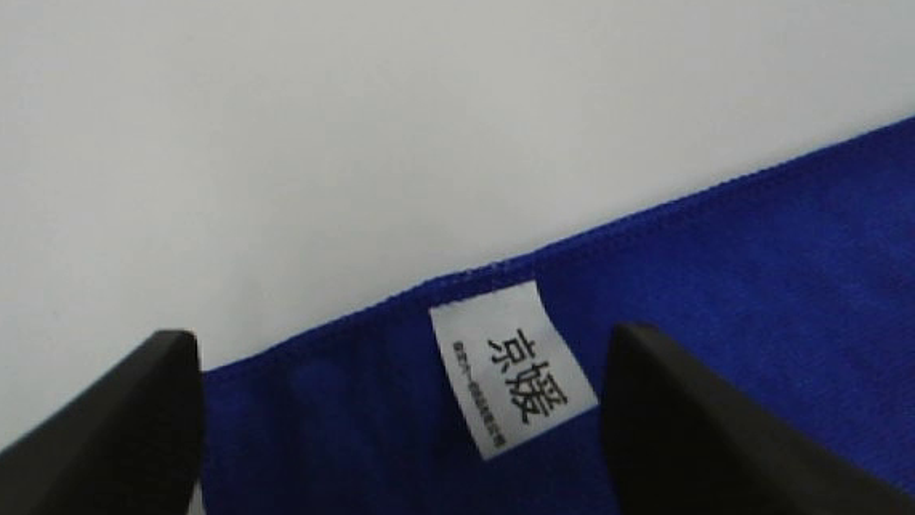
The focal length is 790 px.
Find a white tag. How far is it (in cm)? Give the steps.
Pixel: (503, 368)
Endpoints: (479, 296), (542, 433)
Size in the image = √((542 - 479)² + (433 - 296)²) = 151 px
True size ≈ 3.3 cm
Depth = focal length × true size / size in the image = 790 × 3.3 / 151 = 17.3 cm
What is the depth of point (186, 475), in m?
0.11
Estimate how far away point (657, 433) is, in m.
0.10
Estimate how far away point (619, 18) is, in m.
0.23
